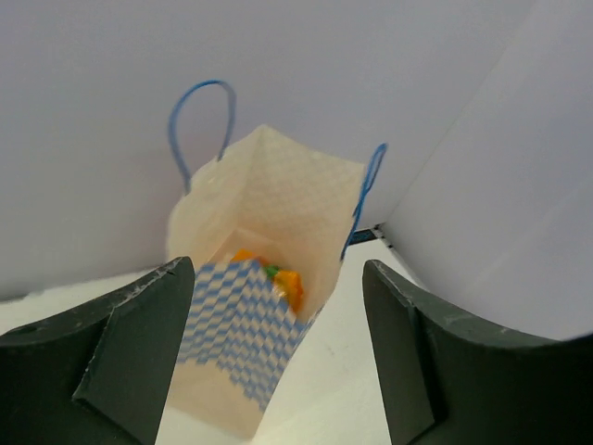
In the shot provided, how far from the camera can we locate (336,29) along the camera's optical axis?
44.5cm

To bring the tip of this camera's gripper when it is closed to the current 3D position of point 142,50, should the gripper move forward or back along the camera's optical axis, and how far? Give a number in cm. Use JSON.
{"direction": "forward", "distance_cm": 21.0}

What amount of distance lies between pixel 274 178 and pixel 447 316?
465mm

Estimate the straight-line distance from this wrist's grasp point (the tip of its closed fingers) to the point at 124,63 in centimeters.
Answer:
32.0

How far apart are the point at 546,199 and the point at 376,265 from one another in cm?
61.7

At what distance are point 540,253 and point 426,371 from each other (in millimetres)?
672

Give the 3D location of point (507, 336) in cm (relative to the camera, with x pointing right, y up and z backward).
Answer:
(4.3, -2.1, -7.0)

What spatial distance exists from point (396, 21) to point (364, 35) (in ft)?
0.164

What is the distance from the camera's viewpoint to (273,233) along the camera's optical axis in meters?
0.620

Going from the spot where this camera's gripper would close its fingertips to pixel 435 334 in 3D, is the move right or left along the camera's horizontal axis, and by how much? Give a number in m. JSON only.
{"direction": "right", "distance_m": 0.036}

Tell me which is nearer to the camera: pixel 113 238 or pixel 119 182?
pixel 119 182

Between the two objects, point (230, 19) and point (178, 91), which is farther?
point (178, 91)

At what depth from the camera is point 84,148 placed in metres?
0.405

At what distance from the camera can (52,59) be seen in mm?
330

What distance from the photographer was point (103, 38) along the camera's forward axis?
336 mm

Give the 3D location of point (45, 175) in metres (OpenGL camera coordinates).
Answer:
(-0.275, 0.057, -0.406)

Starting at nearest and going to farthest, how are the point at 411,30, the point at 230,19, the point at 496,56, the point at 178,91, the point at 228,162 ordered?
the point at 230,19 < the point at 178,91 < the point at 228,162 < the point at 411,30 < the point at 496,56

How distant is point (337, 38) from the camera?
0.455 meters

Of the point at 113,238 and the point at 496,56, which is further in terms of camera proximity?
the point at 496,56

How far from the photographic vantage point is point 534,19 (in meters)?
0.580

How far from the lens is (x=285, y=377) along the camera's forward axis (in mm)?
544

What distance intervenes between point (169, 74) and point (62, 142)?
13.6 cm

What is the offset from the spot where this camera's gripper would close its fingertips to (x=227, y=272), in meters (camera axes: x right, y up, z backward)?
(-0.049, -0.023, -0.169)

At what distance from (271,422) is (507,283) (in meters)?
0.492

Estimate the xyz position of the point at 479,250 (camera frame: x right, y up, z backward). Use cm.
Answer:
(37.2, -4.8, -70.8)

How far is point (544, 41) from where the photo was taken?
0.573 meters

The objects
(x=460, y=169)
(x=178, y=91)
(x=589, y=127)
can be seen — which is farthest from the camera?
(x=460, y=169)
